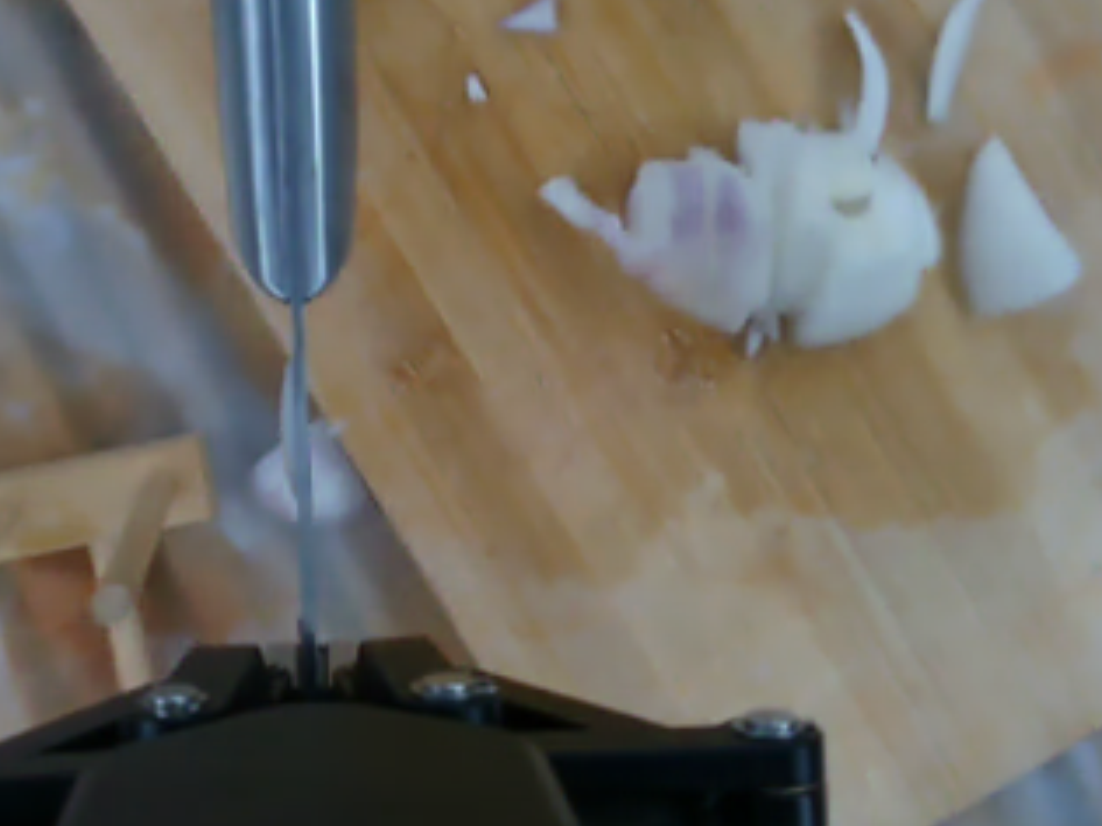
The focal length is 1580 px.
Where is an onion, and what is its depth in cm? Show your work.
Position in the image: (1023, 264)
Opposite edges: (965, 192), (1039, 303)
Apparent size = √((1039 − 965)² + (303 − 192)²) = 133 px
Real size ≈ 3.3 cm
Depth = focal length × real size / apparent size = 1580 × 3.3 / 133 = 39.2 cm
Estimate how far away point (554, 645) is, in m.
0.41
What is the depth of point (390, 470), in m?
0.41
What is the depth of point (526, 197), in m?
0.40
